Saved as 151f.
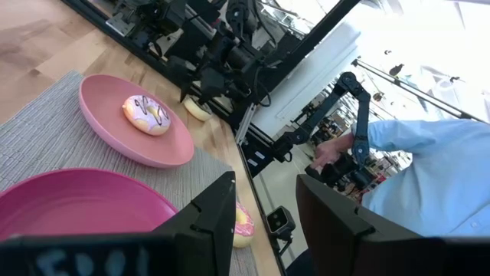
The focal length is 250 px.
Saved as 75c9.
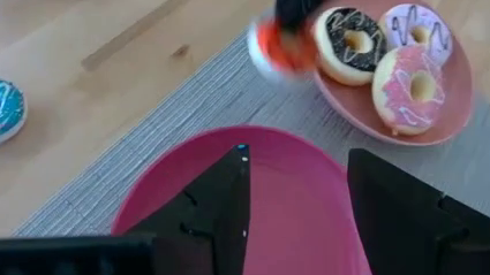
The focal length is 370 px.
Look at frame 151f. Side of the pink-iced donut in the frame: left.
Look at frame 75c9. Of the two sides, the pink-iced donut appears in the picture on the right.
